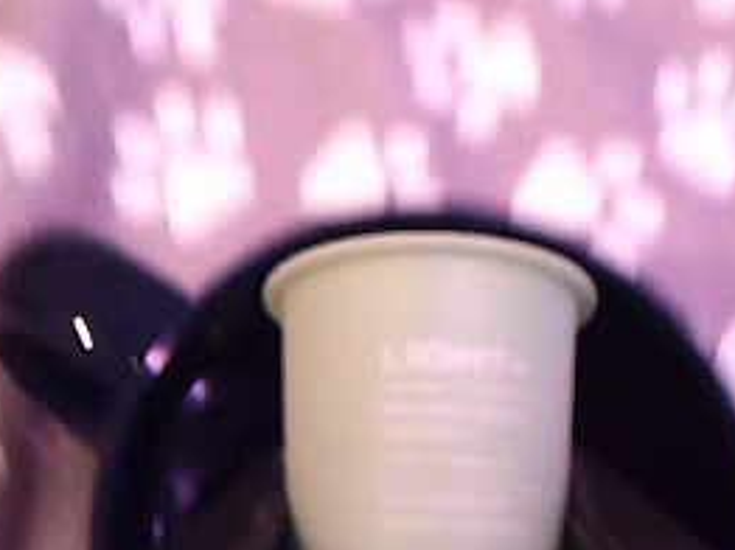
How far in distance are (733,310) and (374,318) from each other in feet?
0.551

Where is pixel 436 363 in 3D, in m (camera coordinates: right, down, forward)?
(0.006, 0.008, 0.115)

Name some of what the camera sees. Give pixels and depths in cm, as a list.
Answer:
- coffee capsule (425, 441): 11.3 cm
- coffee cup (697, 453): 16.1 cm

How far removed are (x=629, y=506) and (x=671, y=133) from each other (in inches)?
7.07

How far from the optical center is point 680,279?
0.269 meters

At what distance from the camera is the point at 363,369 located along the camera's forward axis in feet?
0.380

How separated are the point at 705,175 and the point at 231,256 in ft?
0.343

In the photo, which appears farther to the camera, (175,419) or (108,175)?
(108,175)

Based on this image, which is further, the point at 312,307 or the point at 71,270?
the point at 71,270

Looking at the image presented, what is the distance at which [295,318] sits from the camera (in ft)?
0.401

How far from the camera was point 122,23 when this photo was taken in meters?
0.281

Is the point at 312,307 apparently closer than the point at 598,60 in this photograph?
Yes

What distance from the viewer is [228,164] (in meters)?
0.272

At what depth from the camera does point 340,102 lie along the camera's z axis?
0.917ft

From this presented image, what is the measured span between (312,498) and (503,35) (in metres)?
0.191

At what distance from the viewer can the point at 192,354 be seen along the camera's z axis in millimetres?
161

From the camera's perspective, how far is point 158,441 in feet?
0.525

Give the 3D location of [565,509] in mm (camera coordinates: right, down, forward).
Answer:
(18, 21, 117)
